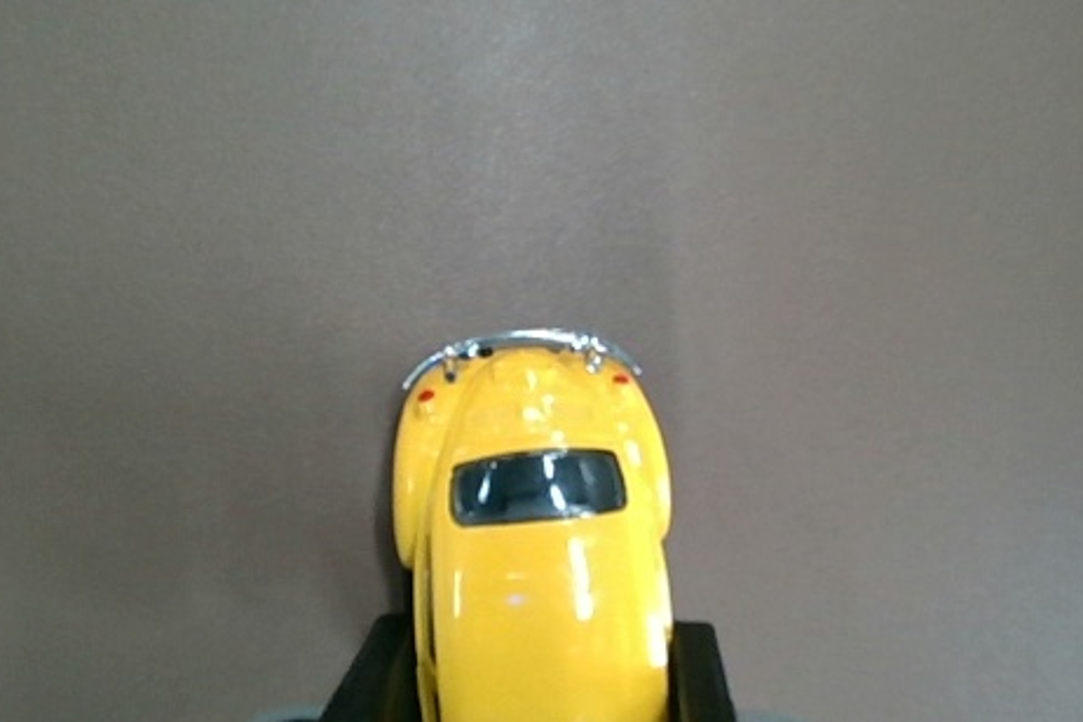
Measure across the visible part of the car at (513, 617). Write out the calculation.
Real span ≈ 3.9 cm
Endpoints: (415, 622), (671, 610)
Apparent span = √((671 − 415)² + (622 − 610)²) = 256 px
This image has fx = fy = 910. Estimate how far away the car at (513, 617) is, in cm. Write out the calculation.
Depth = focal length × real span / apparent span = 910 × 3.9 / 256 = 13.9 cm
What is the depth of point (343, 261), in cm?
16.3
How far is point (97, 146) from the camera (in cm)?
15.3
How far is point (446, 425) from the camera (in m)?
0.147
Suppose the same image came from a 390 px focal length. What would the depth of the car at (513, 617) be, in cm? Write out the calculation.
Depth = focal length × real span / apparent span = 390 × 3.9 / 256 = 5.9 cm
